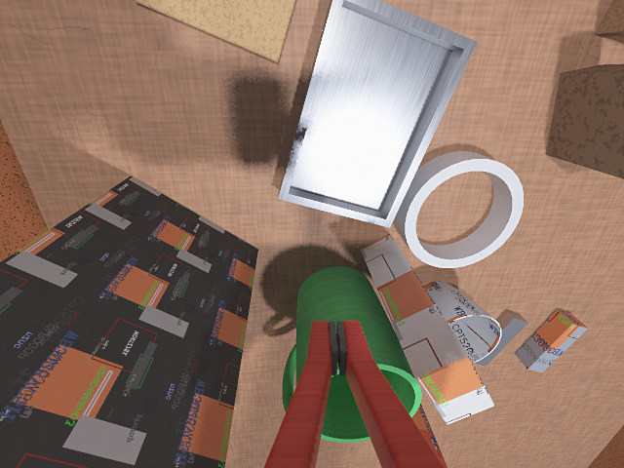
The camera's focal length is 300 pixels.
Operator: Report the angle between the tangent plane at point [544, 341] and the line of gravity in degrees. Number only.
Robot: 0
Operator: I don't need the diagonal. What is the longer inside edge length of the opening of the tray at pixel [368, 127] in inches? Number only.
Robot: 4.7
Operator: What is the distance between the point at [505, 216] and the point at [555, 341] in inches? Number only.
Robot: 7.0
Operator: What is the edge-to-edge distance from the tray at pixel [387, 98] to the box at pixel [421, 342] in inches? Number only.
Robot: 0.7
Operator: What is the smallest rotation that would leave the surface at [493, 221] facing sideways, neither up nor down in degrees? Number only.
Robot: 0
